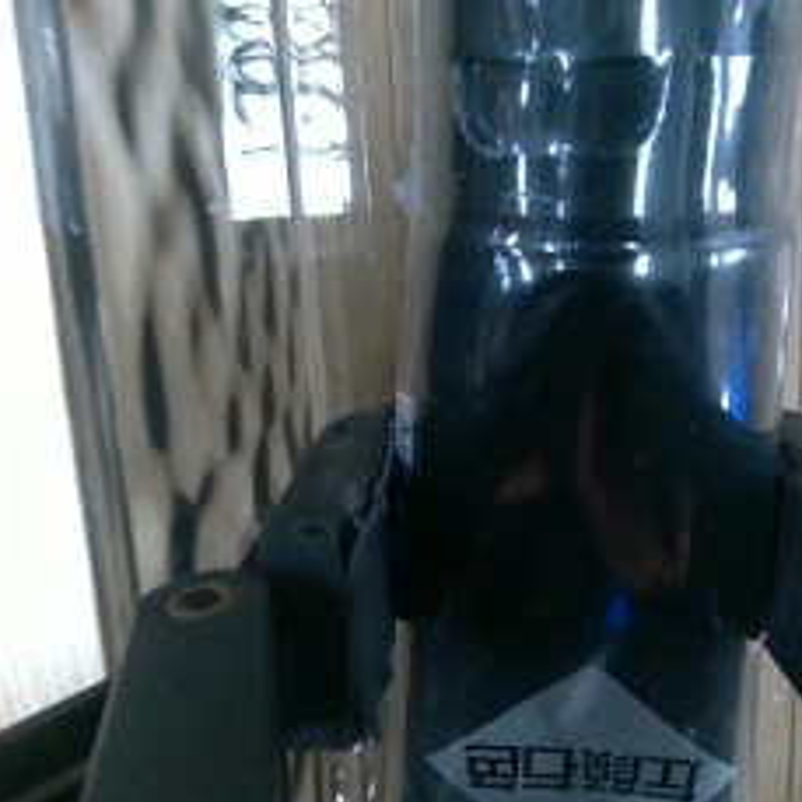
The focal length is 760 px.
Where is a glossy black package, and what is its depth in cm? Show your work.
Location: (586, 408)
Edge pixels: (397, 407), (771, 428)
Size in the image = sqrt((771 - 397)^2 + (428 - 407)^2) = 375 px
Physical size: about 4.1 cm
Distance from the camera = focal length * physical size / size in the image = 760 * 4.1 / 375 = 8.3 cm
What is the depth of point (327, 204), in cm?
13.0
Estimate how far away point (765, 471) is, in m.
0.084
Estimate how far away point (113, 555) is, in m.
0.141
